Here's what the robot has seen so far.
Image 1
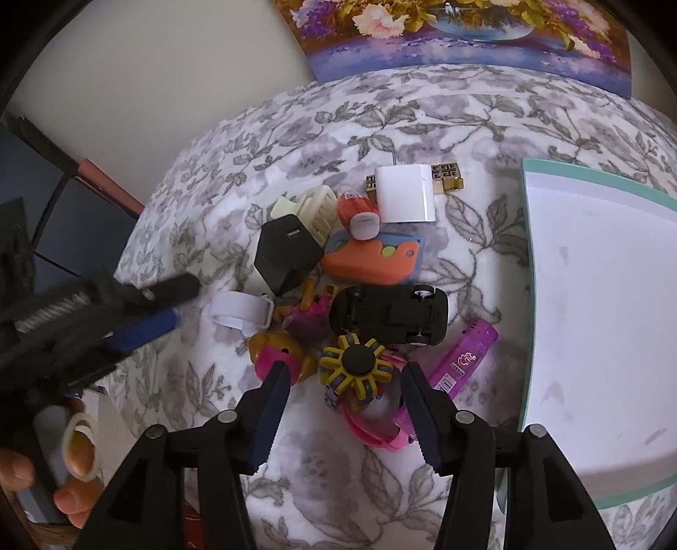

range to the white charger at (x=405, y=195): 17 cm
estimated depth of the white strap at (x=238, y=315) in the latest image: 17 cm
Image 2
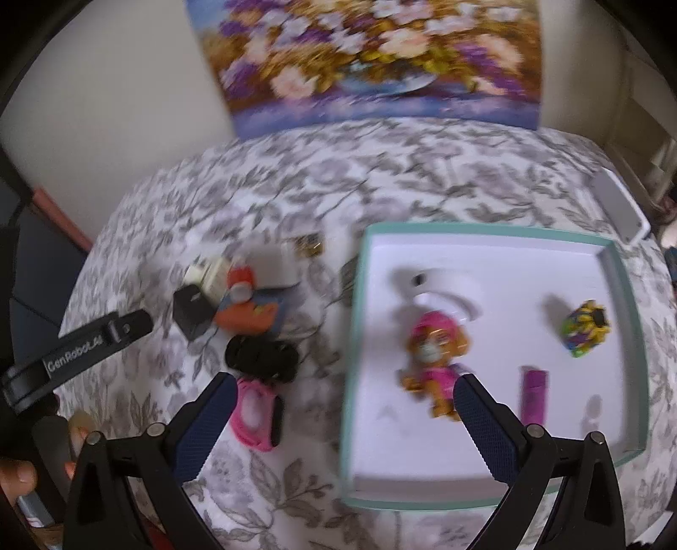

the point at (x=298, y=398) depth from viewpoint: 21 cm
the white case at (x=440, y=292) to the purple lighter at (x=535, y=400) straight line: 12 cm
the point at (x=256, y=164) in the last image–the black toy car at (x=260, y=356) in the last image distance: 34 cm
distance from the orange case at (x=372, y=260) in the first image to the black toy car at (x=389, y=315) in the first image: 4 cm
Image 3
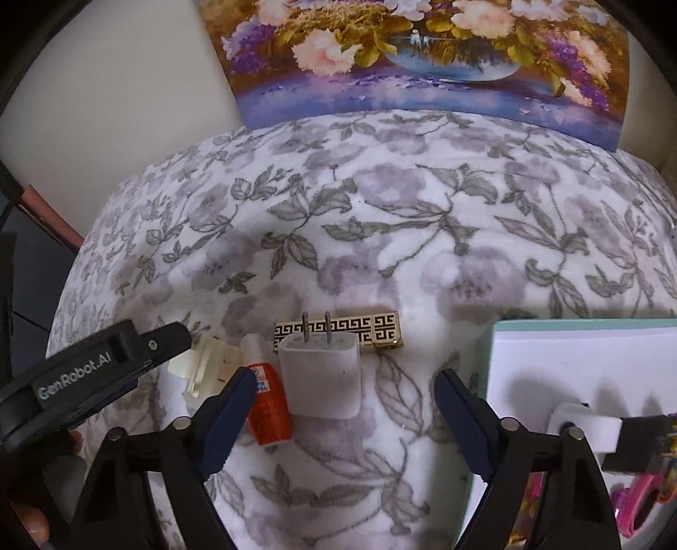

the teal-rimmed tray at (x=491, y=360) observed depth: 11 cm
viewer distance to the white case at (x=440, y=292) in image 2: 18 cm
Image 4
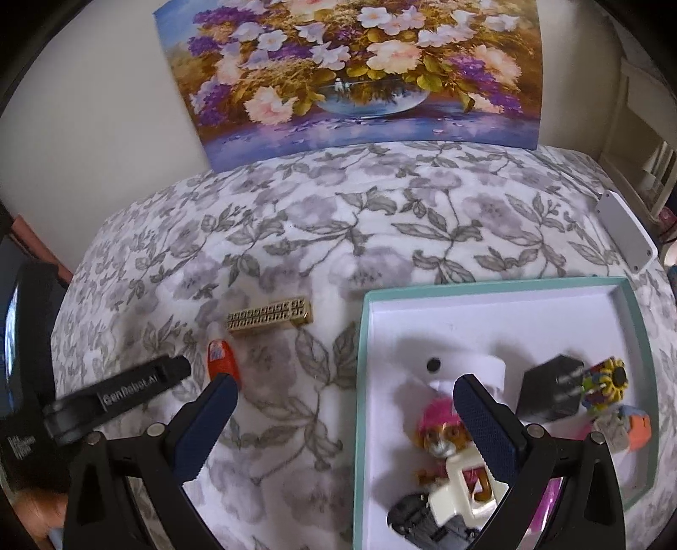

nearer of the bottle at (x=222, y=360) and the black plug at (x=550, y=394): The black plug
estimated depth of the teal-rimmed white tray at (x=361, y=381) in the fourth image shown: 17 cm
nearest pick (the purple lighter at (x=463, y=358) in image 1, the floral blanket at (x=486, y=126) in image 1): The purple lighter
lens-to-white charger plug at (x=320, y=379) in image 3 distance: 13 cm
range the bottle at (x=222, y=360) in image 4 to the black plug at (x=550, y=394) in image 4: 25 cm
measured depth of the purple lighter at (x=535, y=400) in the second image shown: 15 cm
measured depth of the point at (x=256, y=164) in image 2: 39 cm
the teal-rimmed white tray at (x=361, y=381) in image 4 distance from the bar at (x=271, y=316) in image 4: 10 cm
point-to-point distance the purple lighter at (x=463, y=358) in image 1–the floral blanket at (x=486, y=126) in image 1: 23 cm
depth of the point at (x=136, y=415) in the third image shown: 18 cm
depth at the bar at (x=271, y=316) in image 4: 22 cm
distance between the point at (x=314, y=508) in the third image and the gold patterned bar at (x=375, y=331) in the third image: 12 cm
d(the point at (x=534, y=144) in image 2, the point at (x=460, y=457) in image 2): 46 cm
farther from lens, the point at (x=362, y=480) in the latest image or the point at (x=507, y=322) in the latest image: The point at (x=507, y=322) in the latest image
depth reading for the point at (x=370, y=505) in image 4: 14 cm
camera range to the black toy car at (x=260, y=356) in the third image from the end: 21 cm
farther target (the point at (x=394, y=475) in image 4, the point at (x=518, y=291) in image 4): The point at (x=518, y=291) in image 4
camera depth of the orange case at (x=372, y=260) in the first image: 17 cm
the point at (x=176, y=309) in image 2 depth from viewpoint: 22 cm
